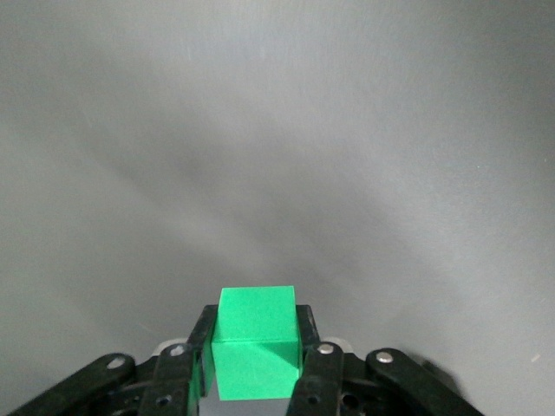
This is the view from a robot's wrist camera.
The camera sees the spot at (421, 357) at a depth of 30.4 cm.
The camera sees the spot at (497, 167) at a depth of 24.0 cm.
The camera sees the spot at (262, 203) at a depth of 25.7 cm.
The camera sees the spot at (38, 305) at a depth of 30.0 cm.
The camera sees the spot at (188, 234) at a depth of 26.8 cm.
